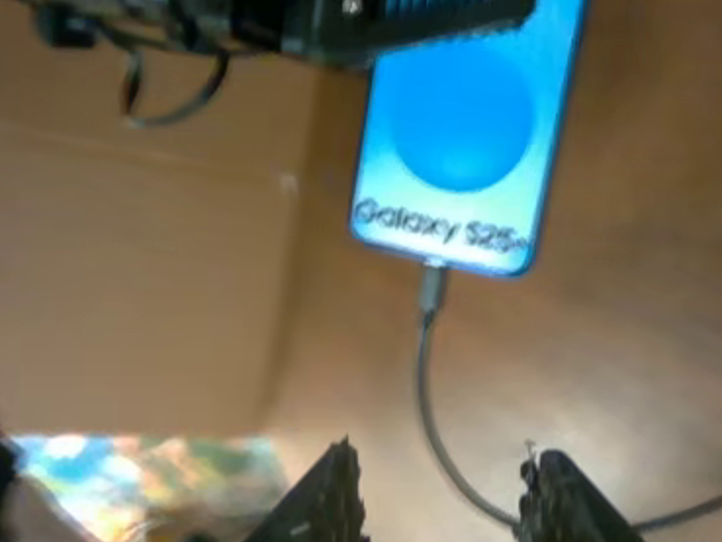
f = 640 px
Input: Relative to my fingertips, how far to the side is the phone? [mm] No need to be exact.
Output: right: 5 mm
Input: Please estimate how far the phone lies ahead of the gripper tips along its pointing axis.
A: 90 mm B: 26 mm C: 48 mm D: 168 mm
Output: D
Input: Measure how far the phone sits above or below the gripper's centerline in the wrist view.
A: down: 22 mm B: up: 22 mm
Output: B
